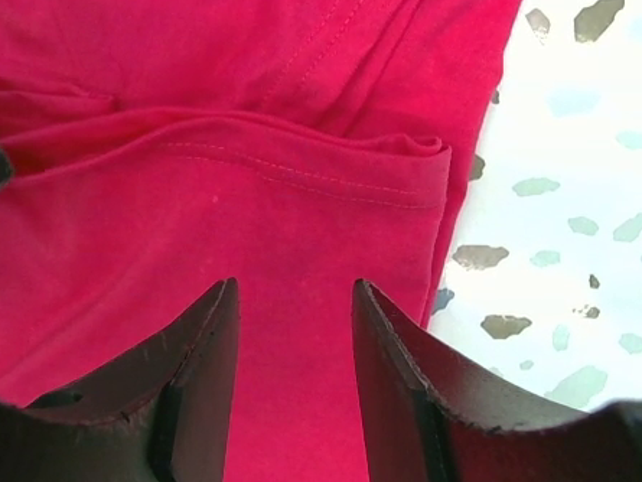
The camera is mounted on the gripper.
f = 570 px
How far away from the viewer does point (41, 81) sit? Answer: Estimated at 21.1cm.
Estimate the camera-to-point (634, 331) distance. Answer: The camera is 22.9cm from point (634, 331).
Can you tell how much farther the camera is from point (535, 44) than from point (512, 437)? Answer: 16.4cm farther.
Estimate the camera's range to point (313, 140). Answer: I'd say 19.0cm.
